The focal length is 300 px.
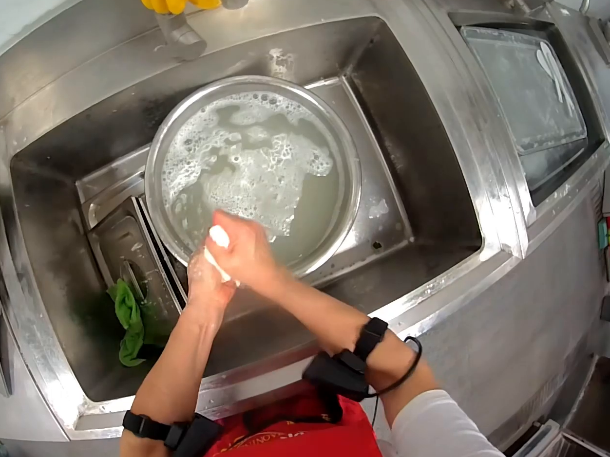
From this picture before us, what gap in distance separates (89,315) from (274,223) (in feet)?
1.514

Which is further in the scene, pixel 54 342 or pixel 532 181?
pixel 532 181

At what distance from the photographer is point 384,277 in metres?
0.749

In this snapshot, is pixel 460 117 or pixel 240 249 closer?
pixel 240 249

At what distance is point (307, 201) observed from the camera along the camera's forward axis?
61.6 centimetres

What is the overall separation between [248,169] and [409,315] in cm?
41.3

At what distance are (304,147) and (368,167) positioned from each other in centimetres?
23.9

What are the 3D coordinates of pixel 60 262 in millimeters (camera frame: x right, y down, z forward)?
(-514, 78, 477)

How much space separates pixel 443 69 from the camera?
19.94 inches

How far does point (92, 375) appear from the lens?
0.428 m

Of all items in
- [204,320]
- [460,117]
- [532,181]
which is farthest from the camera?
[532,181]

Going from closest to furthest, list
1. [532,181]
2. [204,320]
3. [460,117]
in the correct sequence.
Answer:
[204,320] < [460,117] < [532,181]

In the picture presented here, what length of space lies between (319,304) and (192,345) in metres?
0.160

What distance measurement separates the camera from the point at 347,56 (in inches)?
26.42

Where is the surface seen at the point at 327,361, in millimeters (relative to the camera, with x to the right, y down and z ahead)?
(29, 146, 308)

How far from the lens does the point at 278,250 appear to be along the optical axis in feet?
1.960

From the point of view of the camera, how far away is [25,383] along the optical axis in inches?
13.04

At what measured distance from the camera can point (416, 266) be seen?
76.1 cm

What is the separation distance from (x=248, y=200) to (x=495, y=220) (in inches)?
20.07

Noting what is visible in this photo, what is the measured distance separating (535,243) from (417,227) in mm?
329

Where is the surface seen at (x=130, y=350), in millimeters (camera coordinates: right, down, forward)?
(-399, 295, 578)

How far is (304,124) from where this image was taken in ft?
2.014
